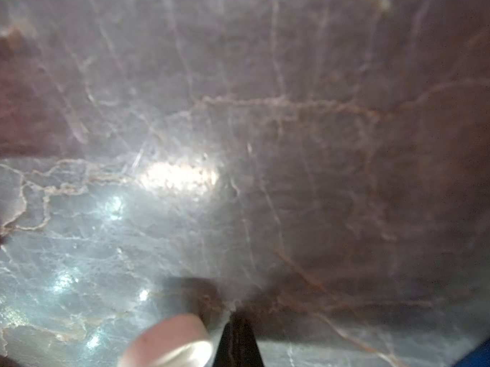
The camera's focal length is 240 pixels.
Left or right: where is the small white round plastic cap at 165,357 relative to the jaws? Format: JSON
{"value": "left"}
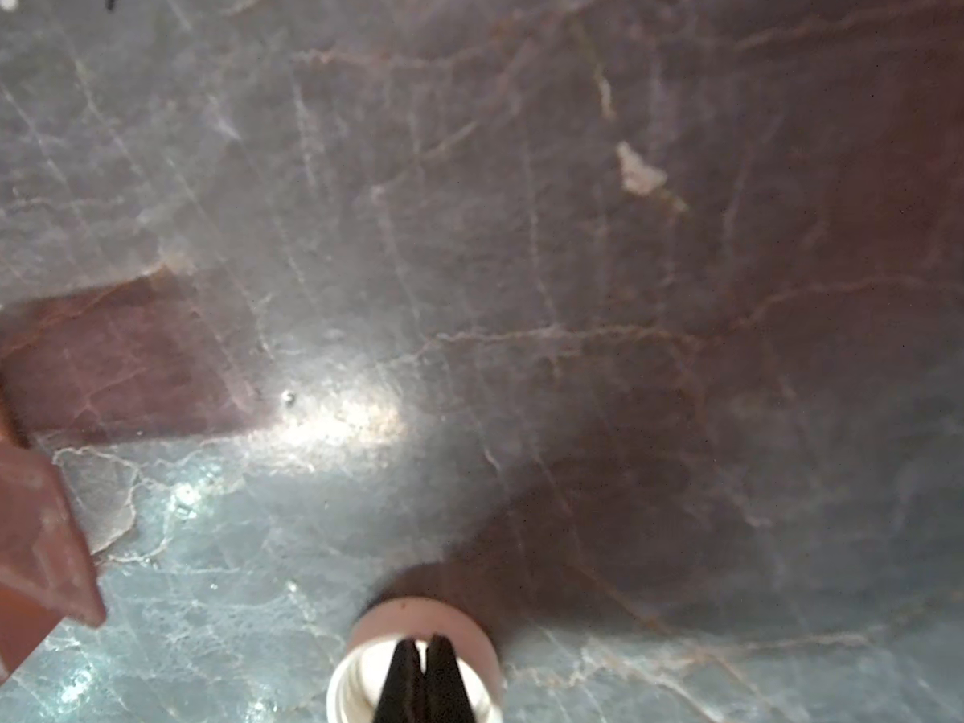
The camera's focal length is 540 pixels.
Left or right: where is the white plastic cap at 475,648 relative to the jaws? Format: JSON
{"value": "right"}
